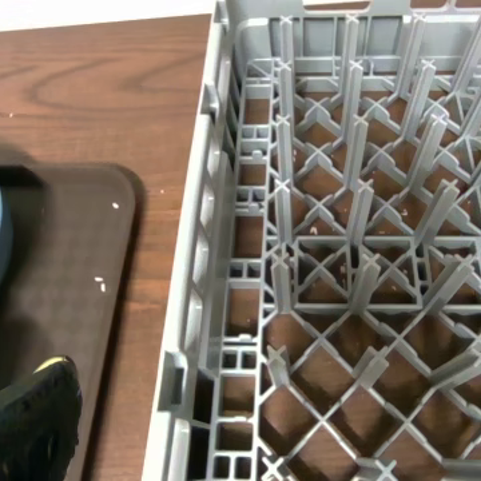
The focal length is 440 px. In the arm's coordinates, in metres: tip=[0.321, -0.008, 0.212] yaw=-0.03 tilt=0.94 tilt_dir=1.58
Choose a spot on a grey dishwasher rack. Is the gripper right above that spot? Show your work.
Grey dishwasher rack: at (422, 226)
Spot straight below the gripper: (301, 451)
Gap right in the image ~ 0.092 m
Gap up in the image ~ 0.149 m
Image right, in the arm's axes = (cos(yaw), sin(yaw)) = (cos(-0.03), sin(-0.03)) = (1.000, -0.030)
Image up, in the arm's axes = (-sin(yaw), cos(yaw)) = (0.030, 1.000)
Move = gap right * image right + gap up * image up = 0.092 * (1.000, -0.030) + 0.149 * (0.030, 1.000) = (0.096, 0.146) m
Goal = tip + move = (0.321, -0.008) + (0.096, 0.146) = (0.417, 0.138) m
Distance to move = sqrt(0.096**2 + 0.146**2) = 0.175 m
Lined up (within 0.02 m)? 0.175 >= 0.02, so no
